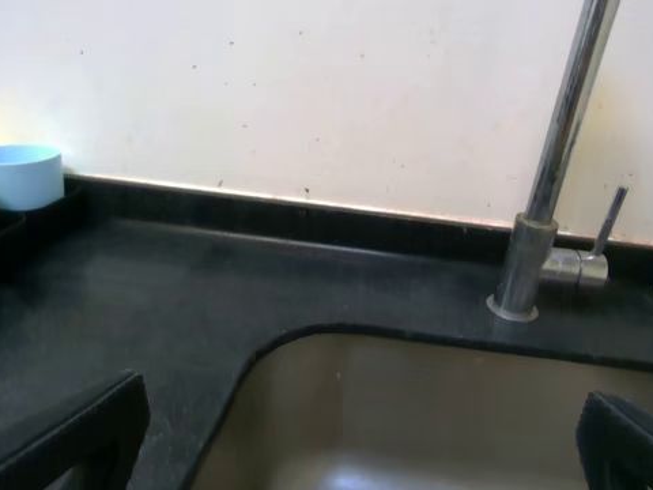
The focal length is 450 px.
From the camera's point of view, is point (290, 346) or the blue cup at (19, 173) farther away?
The blue cup at (19, 173).

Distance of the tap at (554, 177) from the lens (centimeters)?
35.4 cm.

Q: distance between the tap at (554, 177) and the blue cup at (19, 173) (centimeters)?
49.3 cm.

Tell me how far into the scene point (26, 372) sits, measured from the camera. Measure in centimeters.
32.8 cm.

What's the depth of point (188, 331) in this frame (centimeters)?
36.9 cm.

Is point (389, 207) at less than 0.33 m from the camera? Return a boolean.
False

